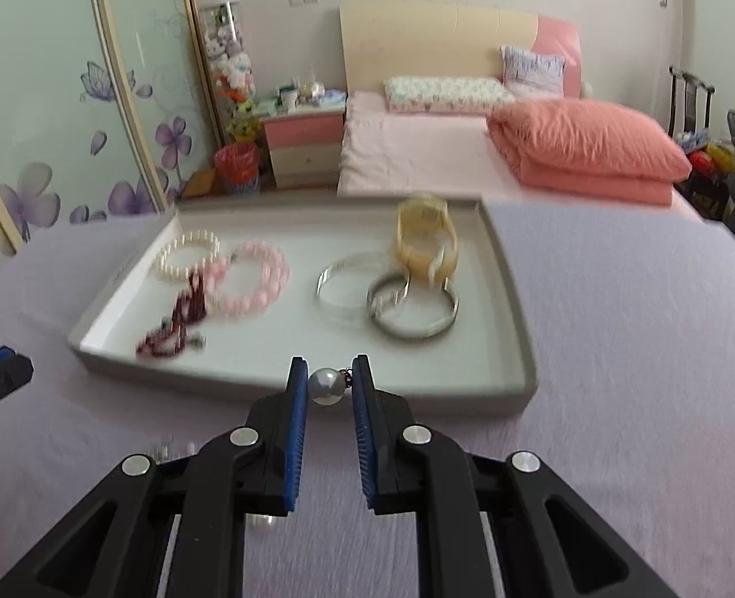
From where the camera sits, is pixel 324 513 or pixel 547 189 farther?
pixel 547 189

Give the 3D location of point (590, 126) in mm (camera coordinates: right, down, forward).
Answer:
(721, -520, 861)

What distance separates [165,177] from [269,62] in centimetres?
95.4

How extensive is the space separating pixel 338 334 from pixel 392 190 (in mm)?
834

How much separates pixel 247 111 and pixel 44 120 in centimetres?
122.7

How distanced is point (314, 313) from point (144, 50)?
175.2 centimetres

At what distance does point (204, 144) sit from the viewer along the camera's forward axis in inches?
72.26

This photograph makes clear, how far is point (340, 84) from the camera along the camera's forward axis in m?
1.841

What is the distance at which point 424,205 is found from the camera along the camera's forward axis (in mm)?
300

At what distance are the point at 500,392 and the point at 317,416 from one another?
106 mm

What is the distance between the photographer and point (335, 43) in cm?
166.3

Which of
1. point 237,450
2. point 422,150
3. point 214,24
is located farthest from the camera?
point 214,24

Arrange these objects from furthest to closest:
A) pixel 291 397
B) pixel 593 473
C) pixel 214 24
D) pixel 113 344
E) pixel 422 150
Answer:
pixel 214 24, pixel 422 150, pixel 113 344, pixel 593 473, pixel 291 397

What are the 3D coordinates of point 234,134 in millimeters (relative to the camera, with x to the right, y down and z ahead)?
(-777, -981, 1854)

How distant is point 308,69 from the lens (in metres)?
1.771

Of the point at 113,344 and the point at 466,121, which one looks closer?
the point at 113,344

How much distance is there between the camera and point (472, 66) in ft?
5.481

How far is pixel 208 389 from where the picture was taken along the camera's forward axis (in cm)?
20.0

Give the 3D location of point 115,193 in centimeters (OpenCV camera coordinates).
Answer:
(-102.5, -42.6, 114.7)

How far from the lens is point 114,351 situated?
0.237 meters

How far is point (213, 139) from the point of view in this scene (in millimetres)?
1946

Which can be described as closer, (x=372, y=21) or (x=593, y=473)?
(x=593, y=473)

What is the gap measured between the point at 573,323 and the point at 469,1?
7.005 ft
